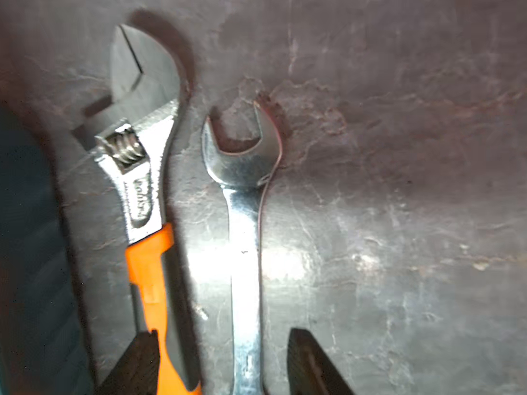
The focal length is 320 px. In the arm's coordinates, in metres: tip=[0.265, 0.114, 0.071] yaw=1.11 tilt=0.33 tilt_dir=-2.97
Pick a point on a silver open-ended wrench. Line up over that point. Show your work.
Silver open-ended wrench: pixel (242, 171)
Going straight down, the gripper lands at: (246, 259)
Error right in the image ≈ -0.003 m
Error up in the image ≈ 0.040 m
Image right, in the arm's axes = (cos(yaw), sin(yaw)) = (cos(1.11), sin(1.11)) = (0.445, 0.896)
Image up, in the arm's axes = (-sin(yaw), cos(yaw)) = (-0.896, 0.445)
Move = error right × image right + error up × image up = -0.003 × (0.445, 0.896) + 0.040 × (-0.896, 0.445) = (-0.037, 0.015) m
Goal = tip + move = (0.265, 0.114) + (-0.037, 0.015) = (0.228, 0.129) m
Distance to move = √((-0.037)² + 0.015²) = 0.040 m
Lined up already (within 0.02 m)? 0.040 ≥ 0.02, so no
